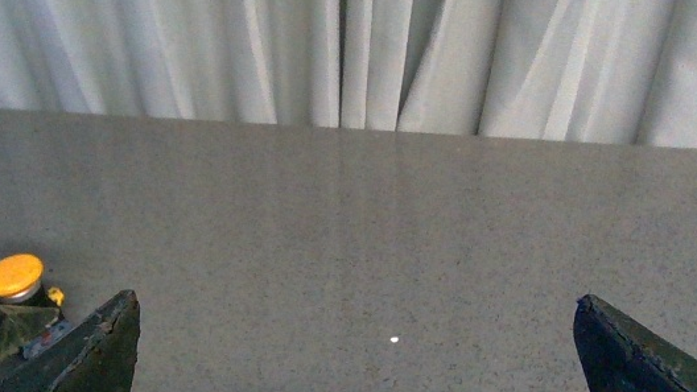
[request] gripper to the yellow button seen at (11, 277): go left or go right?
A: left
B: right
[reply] A: left
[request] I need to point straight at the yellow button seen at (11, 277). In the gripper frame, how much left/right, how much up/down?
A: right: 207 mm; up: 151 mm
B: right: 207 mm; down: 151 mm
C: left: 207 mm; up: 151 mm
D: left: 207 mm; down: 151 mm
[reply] D: left: 207 mm; down: 151 mm
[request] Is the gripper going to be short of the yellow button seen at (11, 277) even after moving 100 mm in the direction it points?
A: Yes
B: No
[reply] A: Yes
